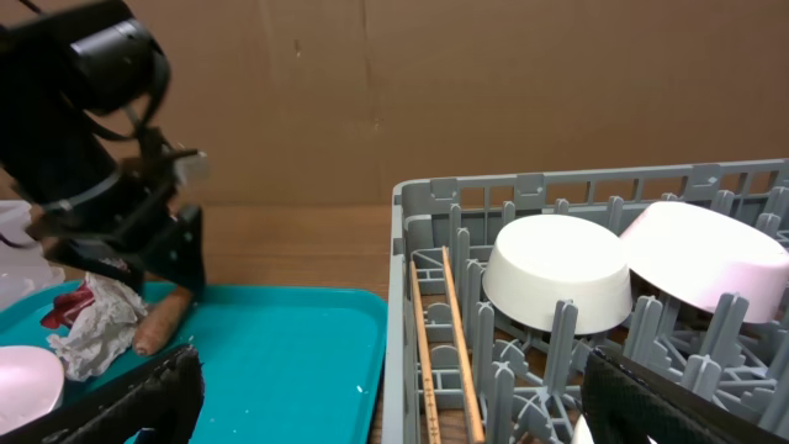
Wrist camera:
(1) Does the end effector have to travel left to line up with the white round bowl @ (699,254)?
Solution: nope
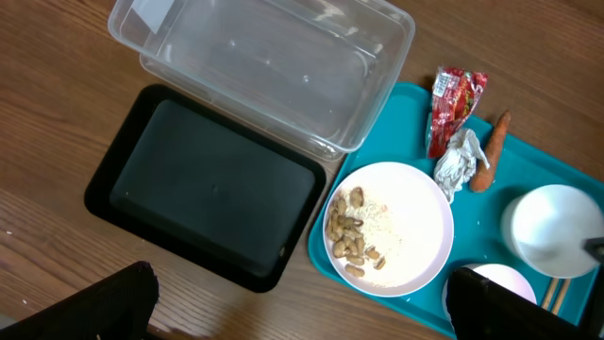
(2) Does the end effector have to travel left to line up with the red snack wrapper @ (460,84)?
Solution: nope
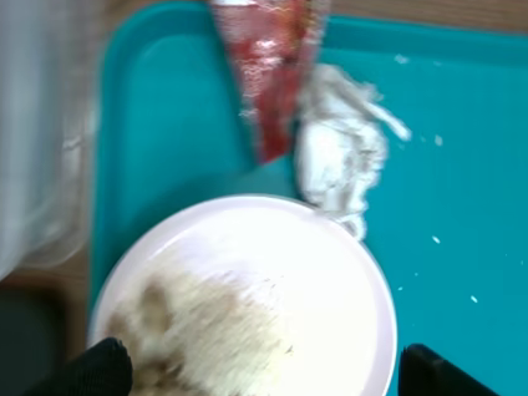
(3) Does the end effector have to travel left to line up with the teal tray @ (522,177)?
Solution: nope
